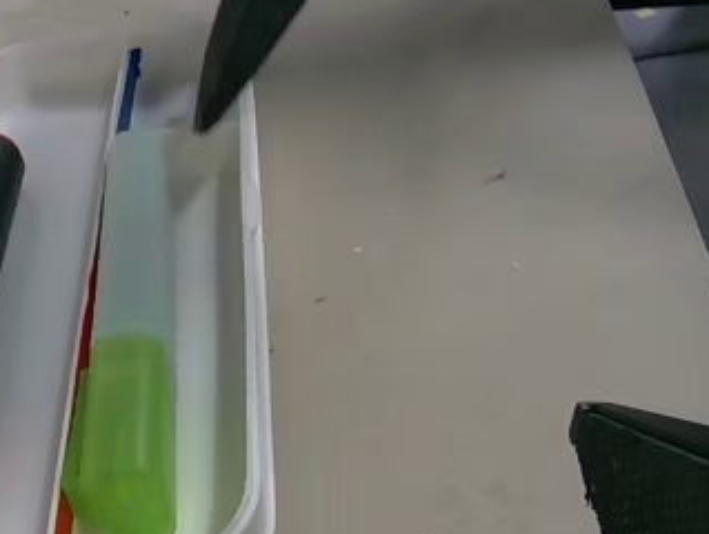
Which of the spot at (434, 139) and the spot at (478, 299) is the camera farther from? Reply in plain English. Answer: Farther: the spot at (434, 139)
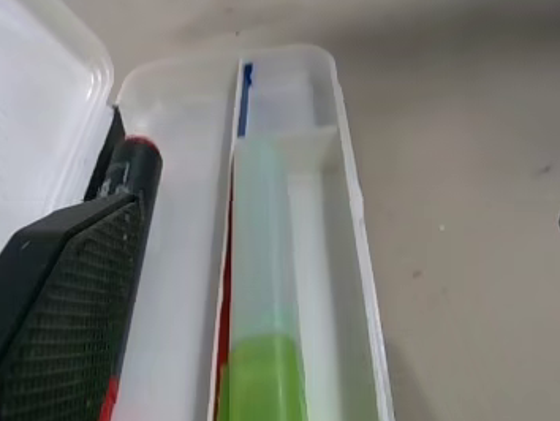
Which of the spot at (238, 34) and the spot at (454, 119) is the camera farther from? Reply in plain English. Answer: Farther: the spot at (238, 34)
